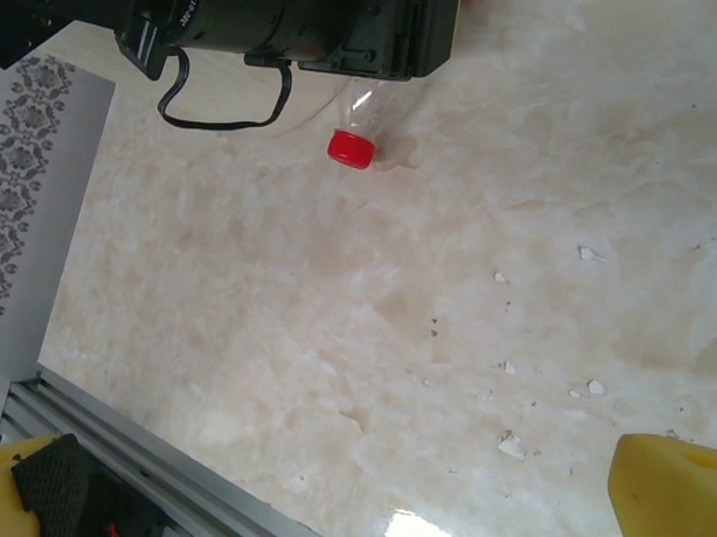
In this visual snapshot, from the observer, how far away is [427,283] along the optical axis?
1.184 feet

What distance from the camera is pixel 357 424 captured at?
371mm

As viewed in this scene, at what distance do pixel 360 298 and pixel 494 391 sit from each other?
0.119m

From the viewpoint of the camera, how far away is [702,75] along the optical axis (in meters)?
0.284

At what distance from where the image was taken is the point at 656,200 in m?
0.285

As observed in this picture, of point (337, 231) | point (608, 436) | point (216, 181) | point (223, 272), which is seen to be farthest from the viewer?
point (216, 181)

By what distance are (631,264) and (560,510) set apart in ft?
0.440

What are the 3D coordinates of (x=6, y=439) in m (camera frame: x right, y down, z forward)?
(-0.480, 0.233, 0.717)

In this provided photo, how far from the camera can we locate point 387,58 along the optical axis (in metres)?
0.286

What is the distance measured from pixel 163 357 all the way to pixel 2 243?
0.365 metres

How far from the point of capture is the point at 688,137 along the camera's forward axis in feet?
0.924

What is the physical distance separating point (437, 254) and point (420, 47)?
13.2 cm

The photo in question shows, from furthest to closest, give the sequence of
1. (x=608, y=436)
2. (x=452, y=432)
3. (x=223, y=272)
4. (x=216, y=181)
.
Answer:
(x=216, y=181), (x=223, y=272), (x=452, y=432), (x=608, y=436)

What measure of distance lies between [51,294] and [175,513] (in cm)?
44.8

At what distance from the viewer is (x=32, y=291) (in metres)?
0.747

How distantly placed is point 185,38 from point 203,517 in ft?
1.280

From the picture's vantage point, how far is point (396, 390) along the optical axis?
1.174ft

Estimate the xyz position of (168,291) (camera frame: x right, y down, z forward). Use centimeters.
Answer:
(-19.4, 2.4, 54.5)

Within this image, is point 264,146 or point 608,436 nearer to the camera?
point 608,436

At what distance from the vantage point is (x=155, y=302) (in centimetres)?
55.8

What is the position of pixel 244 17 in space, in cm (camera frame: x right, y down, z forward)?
(-4.9, -10.9, 22.8)

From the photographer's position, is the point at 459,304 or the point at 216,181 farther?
the point at 216,181

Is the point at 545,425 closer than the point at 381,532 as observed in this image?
Yes
